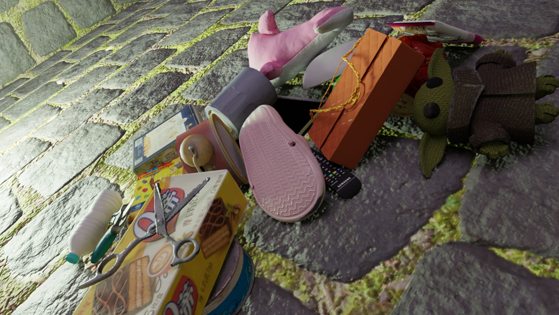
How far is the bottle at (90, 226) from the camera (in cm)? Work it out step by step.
Opposite edges: (114, 190), (69, 262)
Real size parallel to the image plane: about 14.0 cm
Size in pixels = sqrt((114 - 69)^2 + (262 - 190)^2) = 85 px
Focal length: about 400 px
Distance from the camera = focal length * real size / size in pixels = 400 * 14.0 / 85 = 65.9 cm
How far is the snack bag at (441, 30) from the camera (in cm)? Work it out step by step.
Opposite edges: (388, 25), (480, 36)
Real size parallel to the image plane: about 14.1 cm
Size in pixels = sqrt((480 - 388)^2 + (36 - 25)^2) = 93 px
Distance from the camera = focal length * real size / size in pixels = 400 * 14.1 / 93 = 60.6 cm
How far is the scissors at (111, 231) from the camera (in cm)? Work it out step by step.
Opposite edges: (127, 204), (95, 263)
Real size parallel to the image plane: about 10.1 cm
Size in pixels = sqrt((127 - 95)^2 + (263 - 204)^2) = 67 px
Distance from the camera = focal length * real size / size in pixels = 400 * 10.1 / 67 = 60.3 cm
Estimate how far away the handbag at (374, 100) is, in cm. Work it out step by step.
Opposite edges: (399, 40), (326, 157)
Real size parallel to the image plane: about 19.2 cm
Size in pixels = sqrt((399 - 326)^2 + (157 - 40)^2) = 138 px
Distance from the camera = focal length * real size / size in pixels = 400 * 19.2 / 138 = 55.7 cm
